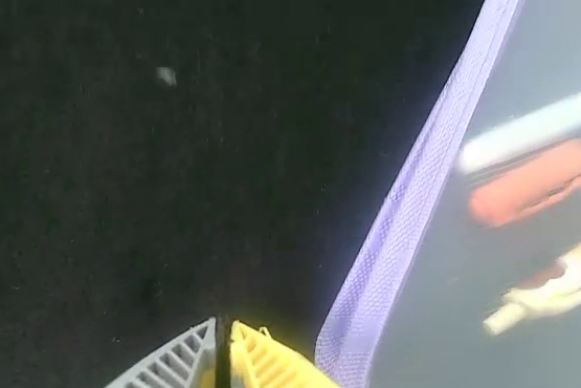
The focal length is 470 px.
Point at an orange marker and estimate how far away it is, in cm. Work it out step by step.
Location: (530, 184)
Endpoints: (522, 163), (546, 207)
Apparent size = sqrt((546 - 522)^2 + (207 - 163)^2) = 50 px
Real size: about 1.8 cm
Distance = focal length * real size / apparent size = 470 * 1.8 / 50 = 16.9 cm
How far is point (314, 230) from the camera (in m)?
0.165
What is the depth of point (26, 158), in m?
0.168
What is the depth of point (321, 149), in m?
0.169
